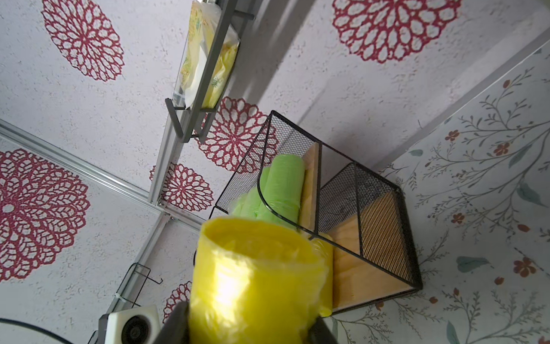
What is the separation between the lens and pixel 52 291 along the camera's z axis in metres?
0.565

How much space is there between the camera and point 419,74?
457mm

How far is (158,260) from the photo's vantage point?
0.734 metres

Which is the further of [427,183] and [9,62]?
[9,62]

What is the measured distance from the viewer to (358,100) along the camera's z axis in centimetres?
50.0

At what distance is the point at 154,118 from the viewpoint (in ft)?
1.934

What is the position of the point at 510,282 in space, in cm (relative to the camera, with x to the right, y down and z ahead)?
(22.6, 10.1, 27.6)

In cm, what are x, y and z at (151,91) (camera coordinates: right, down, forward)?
(-28.2, -17.0, 53.9)

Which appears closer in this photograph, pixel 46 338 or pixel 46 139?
pixel 46 338

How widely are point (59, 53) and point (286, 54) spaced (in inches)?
19.69

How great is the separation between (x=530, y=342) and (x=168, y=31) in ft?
1.970

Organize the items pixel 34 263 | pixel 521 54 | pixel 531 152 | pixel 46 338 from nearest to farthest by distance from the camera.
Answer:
pixel 531 152 < pixel 521 54 < pixel 46 338 < pixel 34 263

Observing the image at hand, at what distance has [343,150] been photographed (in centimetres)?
58.1

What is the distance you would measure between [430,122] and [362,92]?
0.130 meters

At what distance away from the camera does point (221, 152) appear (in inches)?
25.15

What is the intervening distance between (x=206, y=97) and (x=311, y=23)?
20.5cm

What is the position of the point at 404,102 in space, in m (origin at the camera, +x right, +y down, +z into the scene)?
(0.231, -0.118, 0.491)

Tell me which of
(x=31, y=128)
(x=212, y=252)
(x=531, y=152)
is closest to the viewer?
(x=212, y=252)

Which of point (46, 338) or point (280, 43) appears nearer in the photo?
point (280, 43)

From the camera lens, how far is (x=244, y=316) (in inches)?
2.72

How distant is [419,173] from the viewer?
0.438 meters

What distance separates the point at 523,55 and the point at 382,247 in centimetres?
30.9

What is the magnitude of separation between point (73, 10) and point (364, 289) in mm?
699
